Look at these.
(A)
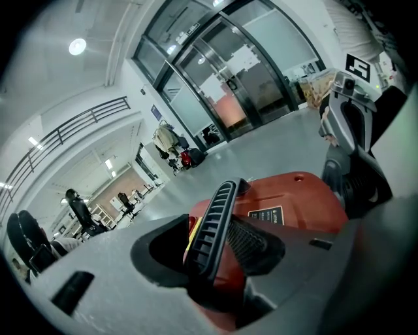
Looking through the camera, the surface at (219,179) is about 1.25 meters away.
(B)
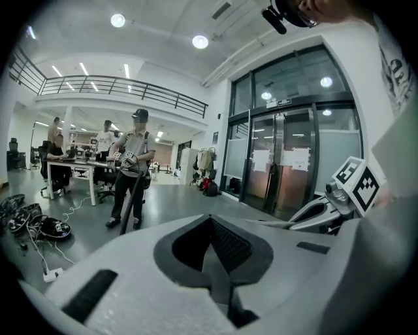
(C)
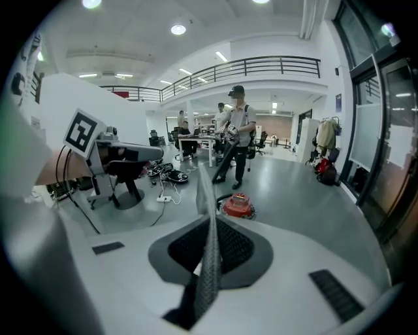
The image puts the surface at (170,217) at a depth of 1.16 meters.
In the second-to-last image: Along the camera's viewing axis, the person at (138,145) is 1.08 meters out.
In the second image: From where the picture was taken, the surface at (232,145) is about 3.41 meters away.
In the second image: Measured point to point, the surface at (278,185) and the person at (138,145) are 2.78 meters apart.
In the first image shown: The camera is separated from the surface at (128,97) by 2.75 meters.
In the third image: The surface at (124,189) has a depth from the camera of 1.64 meters.
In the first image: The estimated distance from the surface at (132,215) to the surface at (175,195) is 3.49 meters.
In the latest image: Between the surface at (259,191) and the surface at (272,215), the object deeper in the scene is the surface at (259,191).
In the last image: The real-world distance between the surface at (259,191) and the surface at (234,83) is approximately 3.84 meters.
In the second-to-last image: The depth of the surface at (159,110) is 3.16 meters.
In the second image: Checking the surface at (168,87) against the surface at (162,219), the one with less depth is the surface at (162,219).
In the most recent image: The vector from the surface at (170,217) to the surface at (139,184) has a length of 1.34 meters.
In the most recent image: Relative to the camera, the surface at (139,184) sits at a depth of 1.89 meters.
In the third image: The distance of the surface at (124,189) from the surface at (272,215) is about 2.73 meters.
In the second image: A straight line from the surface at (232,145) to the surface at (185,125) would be 2.09 meters long.
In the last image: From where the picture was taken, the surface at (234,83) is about 3.06 meters away.
